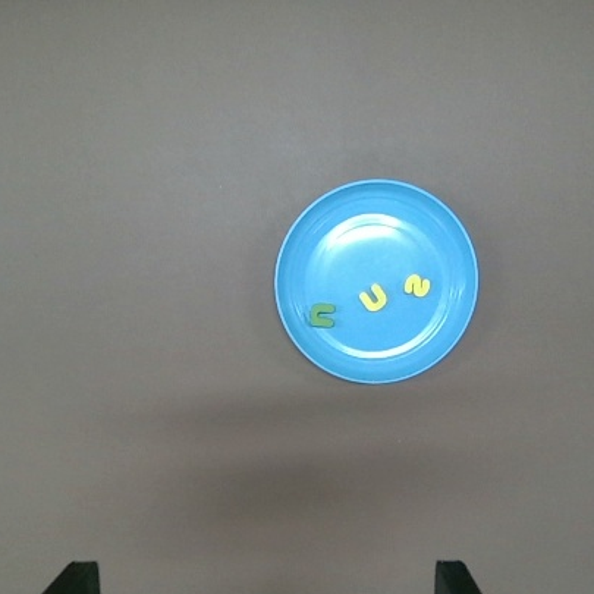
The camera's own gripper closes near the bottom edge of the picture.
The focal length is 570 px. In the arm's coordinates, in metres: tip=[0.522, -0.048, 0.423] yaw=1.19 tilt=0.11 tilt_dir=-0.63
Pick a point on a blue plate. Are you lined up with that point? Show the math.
Blue plate: at (377, 260)
Where the gripper would land: (306, 341)
Gap right in the image: about 0.072 m
Gap up in the image: about 0.077 m
Image right, in the arm's axes = (cos(yaw), sin(yaw)) = (cos(1.19), sin(1.19)) = (0.372, 0.928)
Image up, in the arm's axes = (-sin(yaw), cos(yaw)) = (-0.928, 0.372)
Move = gap right * image right + gap up * image up = 0.072 * (0.372, 0.928) + 0.077 * (-0.928, 0.372) = (-0.045, 0.095) m
Goal = tip + move = (0.522, -0.048) + (-0.045, 0.095) = (0.477, 0.047) m
Length of the move = sqrt((-0.045)^2 + 0.095^2) = 0.105 m
Lined up (within 0.02 m)? 0.105 >= 0.02, so no
